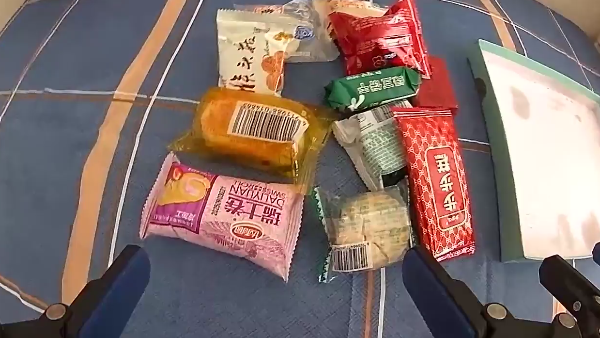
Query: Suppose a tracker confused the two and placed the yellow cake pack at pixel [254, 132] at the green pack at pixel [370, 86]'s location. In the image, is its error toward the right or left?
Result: right
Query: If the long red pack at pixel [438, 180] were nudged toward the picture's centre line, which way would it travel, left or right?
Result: left
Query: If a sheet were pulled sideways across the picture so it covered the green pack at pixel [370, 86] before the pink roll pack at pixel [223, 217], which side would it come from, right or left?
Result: right
